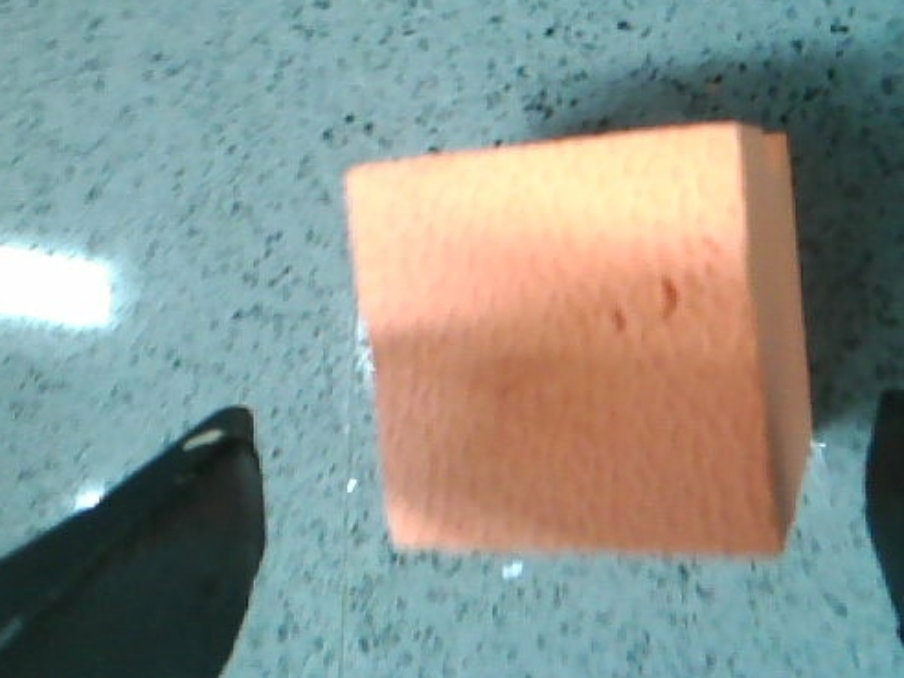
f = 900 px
Measured at the fingertips, my distance to the orange cube is 0.022 metres.
